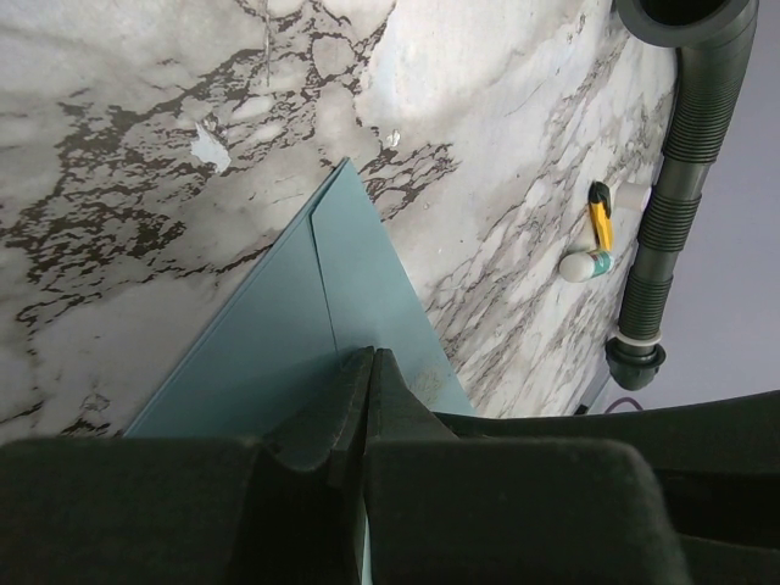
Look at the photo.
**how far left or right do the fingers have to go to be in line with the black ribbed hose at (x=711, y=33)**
14.8 centimeters to the right

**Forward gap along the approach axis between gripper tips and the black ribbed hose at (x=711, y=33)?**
~14.3 centimeters

